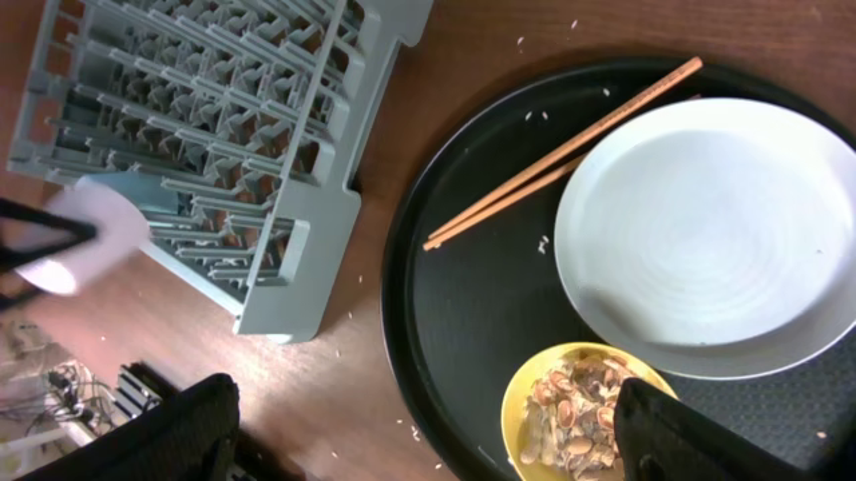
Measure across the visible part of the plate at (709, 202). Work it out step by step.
Real span ≈ 18.5 cm
Opposite edges: (705, 99), (705, 377)
Apparent span = 377 − 99 = 278 px
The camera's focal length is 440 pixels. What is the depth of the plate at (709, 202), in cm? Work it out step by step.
Depth = focal length × real span / apparent span = 440 × 18.5 / 278 = 29.3 cm
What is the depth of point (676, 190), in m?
0.309
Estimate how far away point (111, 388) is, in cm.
61.4
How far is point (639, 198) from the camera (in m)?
0.319
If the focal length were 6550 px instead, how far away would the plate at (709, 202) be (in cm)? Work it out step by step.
Depth = focal length × real span / apparent span = 6550 × 18.5 / 278 = 435.9 cm
